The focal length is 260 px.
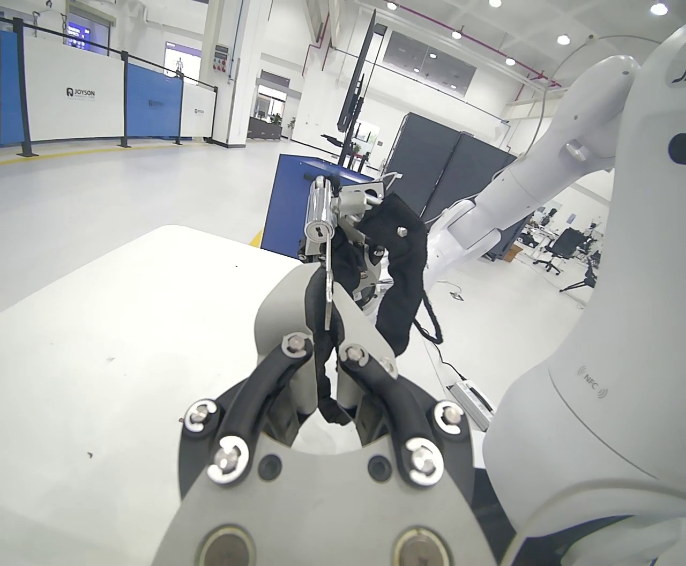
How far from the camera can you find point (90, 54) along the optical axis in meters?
2.41

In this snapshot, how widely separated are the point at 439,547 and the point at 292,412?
5.7 cm

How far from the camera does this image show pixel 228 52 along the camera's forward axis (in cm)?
416.3

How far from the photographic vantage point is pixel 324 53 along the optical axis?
5.63 metres

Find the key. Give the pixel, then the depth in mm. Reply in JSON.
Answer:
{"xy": [328, 279], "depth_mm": 127}

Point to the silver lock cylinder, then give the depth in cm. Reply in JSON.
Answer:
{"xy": [318, 214], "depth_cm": 16.3}

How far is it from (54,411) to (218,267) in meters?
0.39

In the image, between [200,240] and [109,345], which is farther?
[200,240]

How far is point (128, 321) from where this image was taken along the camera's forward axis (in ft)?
1.26

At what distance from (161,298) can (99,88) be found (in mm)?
3951

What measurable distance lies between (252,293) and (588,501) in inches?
22.48

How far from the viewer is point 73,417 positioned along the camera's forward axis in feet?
0.83

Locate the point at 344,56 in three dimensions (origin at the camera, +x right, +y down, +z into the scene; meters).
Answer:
(0.401, -5.271, 5.622)

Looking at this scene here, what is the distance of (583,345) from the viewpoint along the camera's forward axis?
274 mm

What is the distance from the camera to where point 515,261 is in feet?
15.96

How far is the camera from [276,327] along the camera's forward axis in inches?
4.05

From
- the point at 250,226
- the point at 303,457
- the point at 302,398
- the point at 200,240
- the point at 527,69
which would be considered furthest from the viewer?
the point at 527,69

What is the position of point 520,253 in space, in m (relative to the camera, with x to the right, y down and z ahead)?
(4.117, -0.715, 5.338)
